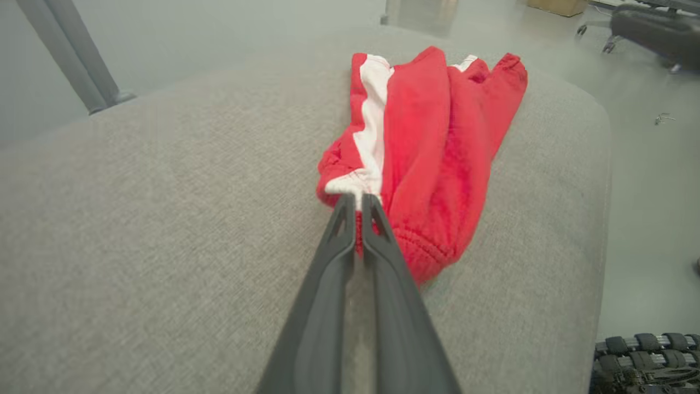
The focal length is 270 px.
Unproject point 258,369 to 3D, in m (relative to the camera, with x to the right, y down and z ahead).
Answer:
(-0.043, 0.085, 0.122)

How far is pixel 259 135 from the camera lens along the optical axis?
0.237 meters

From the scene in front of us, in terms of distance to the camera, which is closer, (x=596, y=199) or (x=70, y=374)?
(x=70, y=374)

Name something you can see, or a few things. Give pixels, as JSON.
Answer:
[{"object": "shorts", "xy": [431, 154]}, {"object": "floor", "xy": [650, 208]}]

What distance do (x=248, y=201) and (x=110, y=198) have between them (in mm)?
97

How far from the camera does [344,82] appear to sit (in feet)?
1.062

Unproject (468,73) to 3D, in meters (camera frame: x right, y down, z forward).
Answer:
(0.145, -0.141, 0.327)

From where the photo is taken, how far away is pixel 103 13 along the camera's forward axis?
0.450 m

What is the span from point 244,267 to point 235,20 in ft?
2.328

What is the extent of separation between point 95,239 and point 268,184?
11.0 cm

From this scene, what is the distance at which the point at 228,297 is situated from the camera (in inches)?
5.58

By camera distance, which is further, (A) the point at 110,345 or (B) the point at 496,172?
(B) the point at 496,172

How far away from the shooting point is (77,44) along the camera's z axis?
44.2cm

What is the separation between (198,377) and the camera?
11.7 cm

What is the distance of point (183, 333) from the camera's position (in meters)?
0.128

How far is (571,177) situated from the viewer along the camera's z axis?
256 mm

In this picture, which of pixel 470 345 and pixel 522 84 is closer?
pixel 470 345
